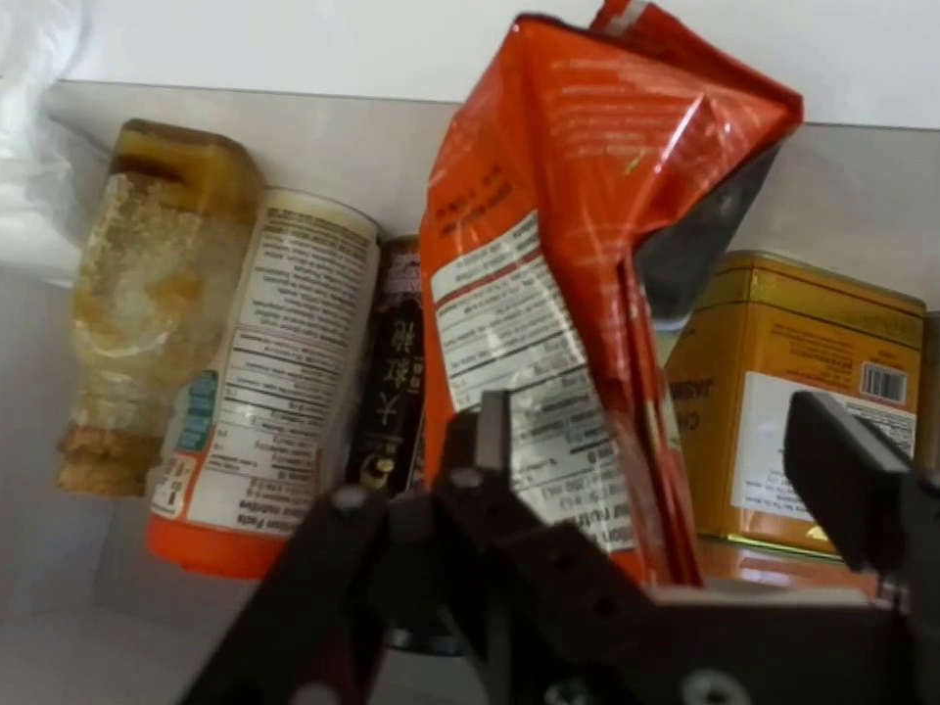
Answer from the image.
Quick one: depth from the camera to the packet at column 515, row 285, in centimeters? 16.3cm
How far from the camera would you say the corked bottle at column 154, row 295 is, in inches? 9.2in
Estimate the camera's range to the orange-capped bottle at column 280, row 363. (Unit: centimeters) 27.0cm
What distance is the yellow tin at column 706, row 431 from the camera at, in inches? 9.2in
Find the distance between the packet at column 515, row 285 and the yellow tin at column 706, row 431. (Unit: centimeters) 10.3cm
